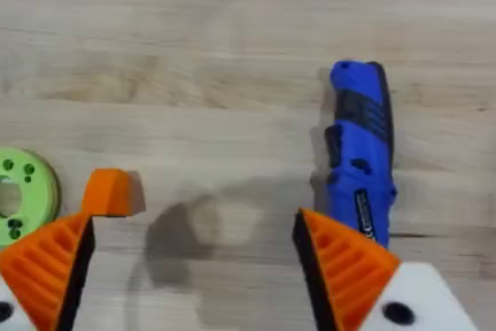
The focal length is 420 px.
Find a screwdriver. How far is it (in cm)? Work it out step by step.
Pixel: (361, 149)
Edges: (326, 150), (393, 155)
Span in pixels = √((393 − 326)² + (155 − 150)²) = 67 px
Real span ≈ 5.2 cm
Distance = focal length × real span / span in pixels = 420 × 5.2 / 67 = 32.6 cm
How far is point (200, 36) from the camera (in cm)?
38.6
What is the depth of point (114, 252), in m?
0.38
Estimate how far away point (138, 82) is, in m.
0.39
